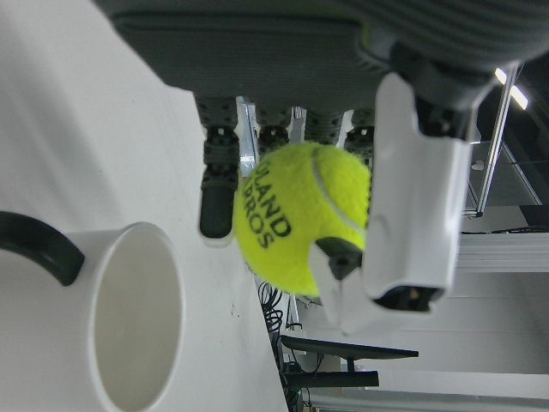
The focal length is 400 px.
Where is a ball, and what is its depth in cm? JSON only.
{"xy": [305, 193], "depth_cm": 12.7}
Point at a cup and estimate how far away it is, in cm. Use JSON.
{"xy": [90, 332], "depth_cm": 15.8}
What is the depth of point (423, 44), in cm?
6.3
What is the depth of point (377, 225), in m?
0.08
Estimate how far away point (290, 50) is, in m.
0.08
